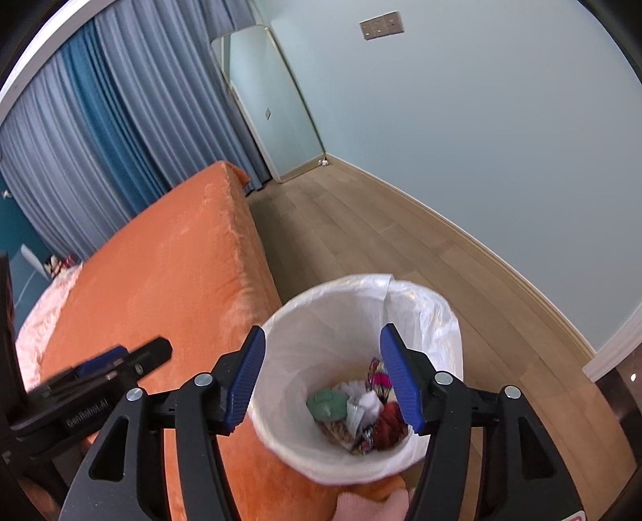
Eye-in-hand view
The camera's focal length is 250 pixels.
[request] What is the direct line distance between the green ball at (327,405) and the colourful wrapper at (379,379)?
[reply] 10.8 centimetres
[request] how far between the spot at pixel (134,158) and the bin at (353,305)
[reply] 205.3 centimetres
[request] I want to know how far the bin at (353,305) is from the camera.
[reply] 35.8 centimetres
